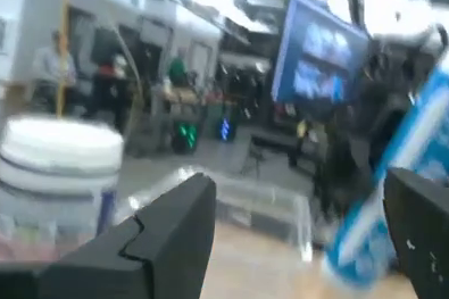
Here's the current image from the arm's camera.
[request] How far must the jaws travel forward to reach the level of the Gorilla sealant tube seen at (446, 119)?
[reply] roughly 16.2 cm
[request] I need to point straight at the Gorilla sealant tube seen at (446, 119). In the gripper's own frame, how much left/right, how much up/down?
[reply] right by 12.7 cm, then down by 4.3 cm
